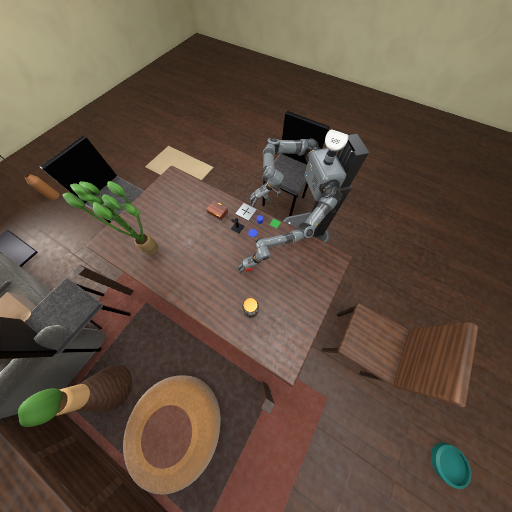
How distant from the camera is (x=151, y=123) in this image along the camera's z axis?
10.852 feet

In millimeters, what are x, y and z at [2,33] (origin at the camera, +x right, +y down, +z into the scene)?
(-3046, -2674, 2481)

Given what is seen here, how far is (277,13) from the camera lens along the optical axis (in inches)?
141.21

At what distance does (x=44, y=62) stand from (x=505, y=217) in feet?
21.253

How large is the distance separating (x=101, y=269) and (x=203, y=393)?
174.6 cm

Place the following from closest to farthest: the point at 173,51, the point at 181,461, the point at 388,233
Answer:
the point at 181,461 < the point at 388,233 < the point at 173,51

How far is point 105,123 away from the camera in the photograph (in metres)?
3.304

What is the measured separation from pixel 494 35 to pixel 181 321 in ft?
17.067

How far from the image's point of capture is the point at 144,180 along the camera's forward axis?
2.829 m

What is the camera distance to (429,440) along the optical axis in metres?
1.709

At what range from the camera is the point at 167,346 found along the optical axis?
77.47 inches

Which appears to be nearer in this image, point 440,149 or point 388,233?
point 388,233

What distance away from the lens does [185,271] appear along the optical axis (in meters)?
1.507

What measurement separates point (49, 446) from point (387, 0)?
6.049 metres

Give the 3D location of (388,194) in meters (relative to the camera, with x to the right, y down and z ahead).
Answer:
(1.760, -0.817, 2.743)

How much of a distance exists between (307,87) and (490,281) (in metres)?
3.973

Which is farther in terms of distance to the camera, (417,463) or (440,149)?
(440,149)

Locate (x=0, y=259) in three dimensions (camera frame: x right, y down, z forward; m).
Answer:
(-2.571, 0.035, 2.078)

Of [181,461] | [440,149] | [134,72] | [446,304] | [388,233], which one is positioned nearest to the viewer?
[181,461]

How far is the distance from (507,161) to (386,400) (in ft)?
12.529

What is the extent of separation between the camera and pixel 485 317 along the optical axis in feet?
6.917

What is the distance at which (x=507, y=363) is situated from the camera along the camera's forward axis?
1.940m

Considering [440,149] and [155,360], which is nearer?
[155,360]
